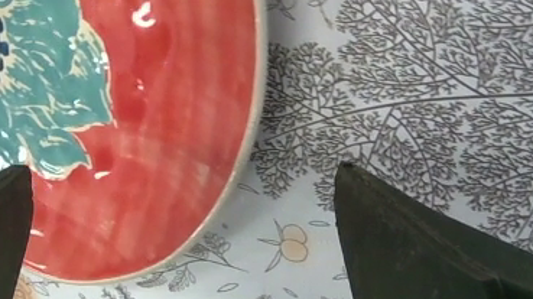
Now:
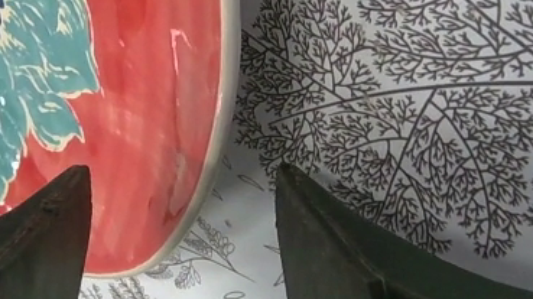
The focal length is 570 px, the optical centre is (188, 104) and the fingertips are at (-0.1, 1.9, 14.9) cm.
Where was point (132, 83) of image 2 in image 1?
[148, 114]
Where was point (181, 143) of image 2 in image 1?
[203, 160]
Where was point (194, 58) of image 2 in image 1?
[220, 92]
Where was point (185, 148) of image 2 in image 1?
[208, 164]
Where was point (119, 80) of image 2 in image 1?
[134, 112]
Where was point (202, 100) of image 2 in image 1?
[229, 124]
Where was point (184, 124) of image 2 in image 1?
[207, 145]
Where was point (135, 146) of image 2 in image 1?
[149, 167]
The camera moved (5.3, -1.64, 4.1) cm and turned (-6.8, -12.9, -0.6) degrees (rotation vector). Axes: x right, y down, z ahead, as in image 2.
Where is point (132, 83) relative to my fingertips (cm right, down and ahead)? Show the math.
In image 1: (148, 114)
Lens distortion: small
Without the rotation = (148, 114) rotated by (6.8, 12.9, 0.6) degrees = (278, 46)
Parallax in x = 278 - 132 = 146 px
Pixels from centre = 278 - 188 = 90 px
Depth = (focal length · move right - pixels from centre · move ahead) / parallax = (570 · 5.3 - 90 · 4.1) / 146 = (3021 - 369) / 146 = 2652 / 146 = 18.2 cm
Right of the camera = (x - centre x) · depth / focal length = (132 - 188) · 18.2 / 570 = -1.8 cm
Down from the camera = (y - centre y) · depth / focal length = (83 - 104) · 18.2 / 570 = -0.7 cm
From the fingertips = (right, down, depth) - fingertips = (-1.8, -0.7, 18.2) - (-0.1, 1.9, 14.9) = (-1.7, -2.6, 3.3) cm
Between the fingers? no
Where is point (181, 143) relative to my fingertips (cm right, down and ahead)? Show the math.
In image 1: (203, 160)
Lens distortion: small
Without the rotation = (203, 160) rotated by (6.8, 12.9, 0.6) degrees = (334, 93)
Parallax in x = 334 - 181 = 153 px
Pixels from centre = 334 - 188 = 146 px
Depth = (focal length · move right - pixels from centre · move ahead) / parallax = (570 · 5.3 - 146 · 4.1) / 153 = (3021 - 598.6) / 153 = 2422.4 / 153 = 15.8 cm
Right of the camera = (x - centre x) · depth / focal length = (181 - 188) · 15.8 / 570 = -0.2 cm
Down from the camera = (y - centre y) · depth / focal length = (143 - 104) · 15.8 / 570 = 1.1 cm
From the fingertips = (right, down, depth) - fingertips = (-0.2, 1.1, 15.8) - (-0.1, 1.9, 14.9) = (-0.1, -0.8, 0.9) cm
Between the fingers? maybe
